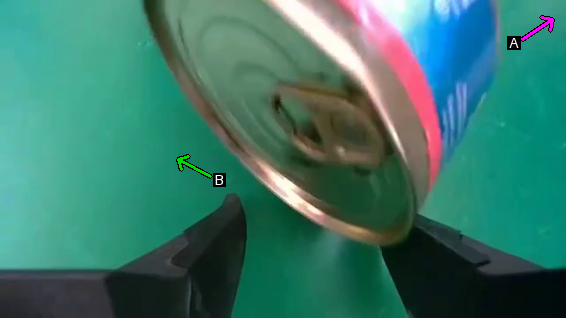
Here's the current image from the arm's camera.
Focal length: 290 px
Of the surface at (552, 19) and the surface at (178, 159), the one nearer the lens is the surface at (178, 159).
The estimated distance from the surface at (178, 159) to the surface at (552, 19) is 20.3 centimeters.
